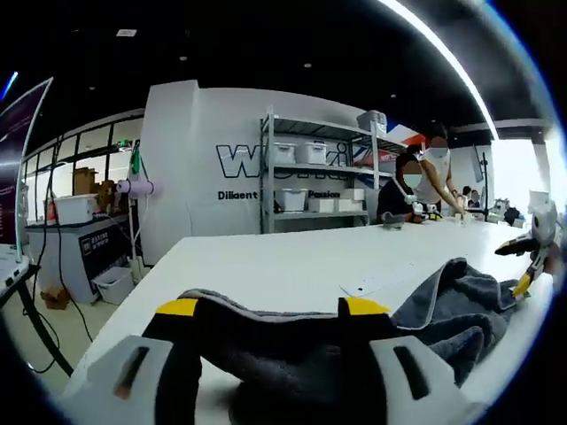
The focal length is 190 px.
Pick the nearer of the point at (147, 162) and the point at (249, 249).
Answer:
the point at (249, 249)
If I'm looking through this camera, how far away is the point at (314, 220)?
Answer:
around 2.98m
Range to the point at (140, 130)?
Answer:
around 2.45m
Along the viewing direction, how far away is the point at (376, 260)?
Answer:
around 0.50m
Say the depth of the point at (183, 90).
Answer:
around 2.10m
